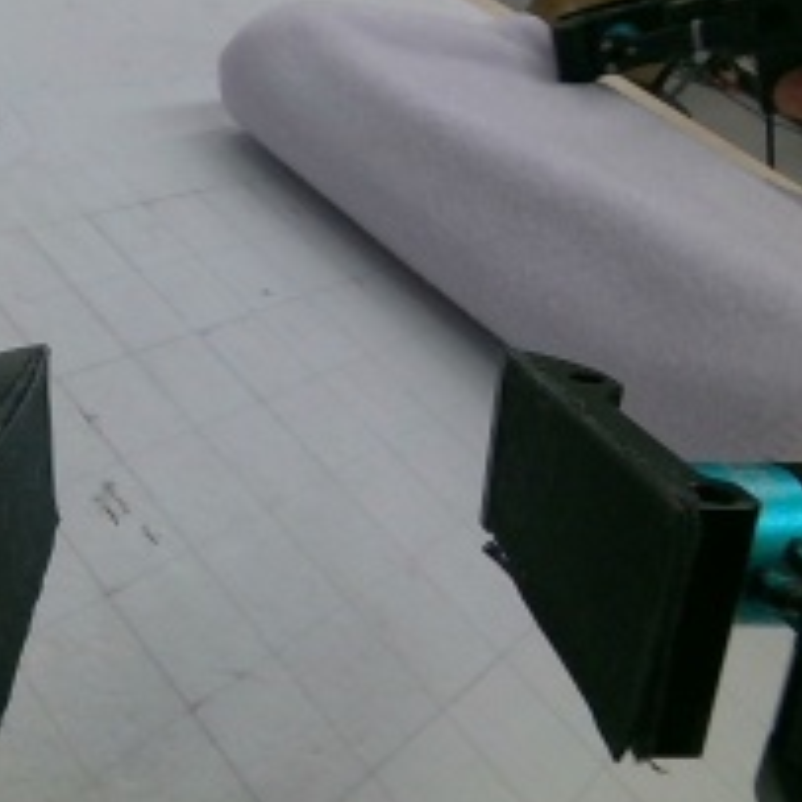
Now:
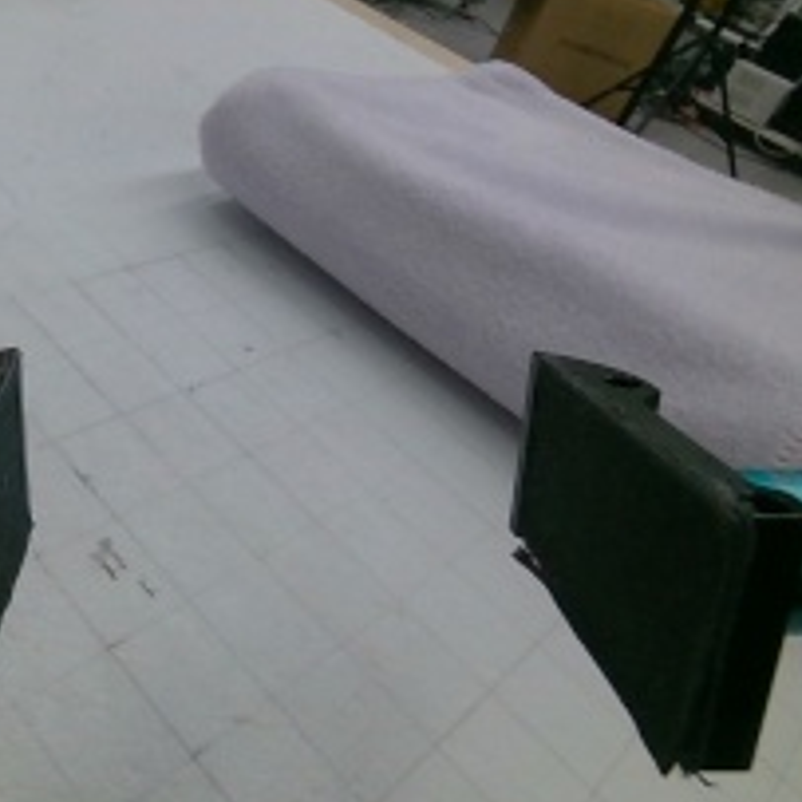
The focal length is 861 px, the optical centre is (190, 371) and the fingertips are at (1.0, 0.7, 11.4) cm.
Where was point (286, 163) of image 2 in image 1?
[308, 98]
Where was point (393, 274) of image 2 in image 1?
[417, 218]
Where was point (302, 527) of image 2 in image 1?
[314, 479]
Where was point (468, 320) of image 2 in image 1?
[489, 265]
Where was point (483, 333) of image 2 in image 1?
[504, 279]
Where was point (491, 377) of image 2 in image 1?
[511, 325]
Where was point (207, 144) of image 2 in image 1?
[226, 77]
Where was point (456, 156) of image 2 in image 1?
[484, 98]
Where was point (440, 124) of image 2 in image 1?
[470, 68]
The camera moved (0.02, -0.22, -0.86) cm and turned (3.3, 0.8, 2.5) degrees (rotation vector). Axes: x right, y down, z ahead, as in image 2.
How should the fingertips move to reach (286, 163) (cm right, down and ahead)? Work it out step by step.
Same point in image 1: (308, 98)
Lens distortion: small
Corrected for the turn = (308, 98) rotated by (-3.3, -0.8, -2.5) degrees = (283, 148)
Disparity in y = 148 − 163 = -15 px
Pixels from centre = 148 − 371 = -223 px
Depth = (focal length × move down − pixels from centre × move ahead) ÷ disparity = (861 × (-0.22) − (-223) × (-0.86)) ÷ (-15) = (-189.42 − 191.78) ÷ (-15) = -381.2 ÷ (-15) = 25.4 cm
Right of the camera = (x − centre x) × depth ÷ focal length = (286 − 190) × 25.4 ÷ 861 = 2.8 cm
Down from the camera = (y − centre y) × depth ÷ focal length = (163 − 371) × 25.4 ÷ 861 = -6.1 cm
Offset = (right, down, depth) − fingertips = (2.8, -6.1, 25.4) − (1.0, 0.7, 11.4) = (1.8, -6.8, 14.0) cm
Would the fingertips close on that exact spot? no
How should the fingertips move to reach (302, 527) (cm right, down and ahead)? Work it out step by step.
Same point in image 1: (314, 479)
Lens distortion: small
Corrected for the turn = (314, 479) rotated by (-3.3, -0.8, -2.5) degrees = (308, 524)
Disparity in x = 308 − 302 = 6 px, too small to triangulate
Depth ≈ 18.9 cm
Right of the camera = (x − centre x) × depth ÷ focal length = (302 − 190) × 18.9 ÷ 861 = 2.5 cm
Down from the camera = (y − centre y) × depth ÷ focal length = (527 − 371) × 18.9 ÷ 861 = 3.4 cm
Offset = (right, down, depth) − fingertips = (2.5, 3.4, 18.9) − (1.0, 0.7, 11.4) = (1.5, 2.7, 7.5) cm
Would the fingertips close on that exact spot? no
